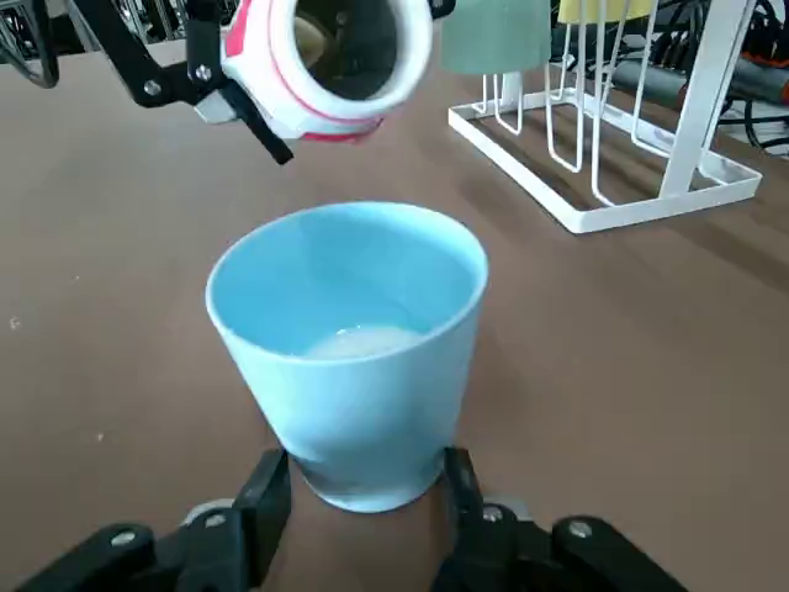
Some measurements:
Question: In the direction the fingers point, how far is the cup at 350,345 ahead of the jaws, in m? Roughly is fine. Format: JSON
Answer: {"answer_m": 0.02}

